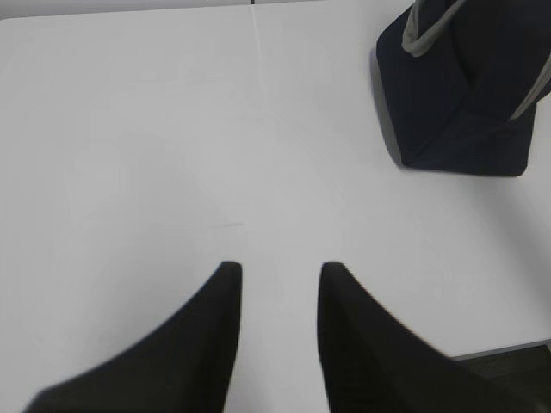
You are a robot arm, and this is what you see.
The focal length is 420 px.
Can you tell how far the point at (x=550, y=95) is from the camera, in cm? ~57.7 centimetres
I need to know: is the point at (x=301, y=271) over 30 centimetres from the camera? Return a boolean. true
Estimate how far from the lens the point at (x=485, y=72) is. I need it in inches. ~15.2 inches
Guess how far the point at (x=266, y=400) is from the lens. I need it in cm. ~34.1 centimetres
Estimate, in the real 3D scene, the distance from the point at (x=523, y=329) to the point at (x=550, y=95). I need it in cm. ~35.4 centimetres
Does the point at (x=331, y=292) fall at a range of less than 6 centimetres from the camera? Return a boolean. false
